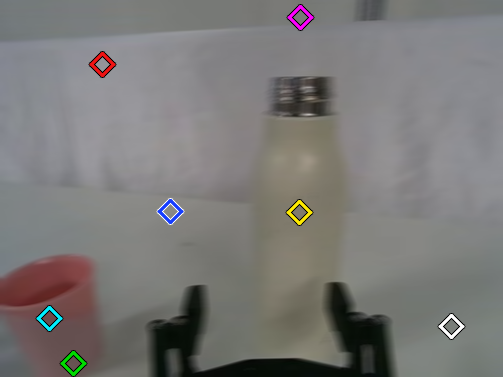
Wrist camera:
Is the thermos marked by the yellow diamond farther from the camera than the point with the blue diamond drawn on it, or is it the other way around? the point with the blue diamond drawn on it
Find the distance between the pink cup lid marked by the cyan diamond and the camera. 0.215 meters
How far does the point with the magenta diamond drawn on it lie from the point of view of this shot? 0.708 meters
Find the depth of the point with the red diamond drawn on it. 0.631 meters
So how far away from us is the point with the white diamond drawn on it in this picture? 0.297 meters
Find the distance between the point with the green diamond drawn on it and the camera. 0.243 meters
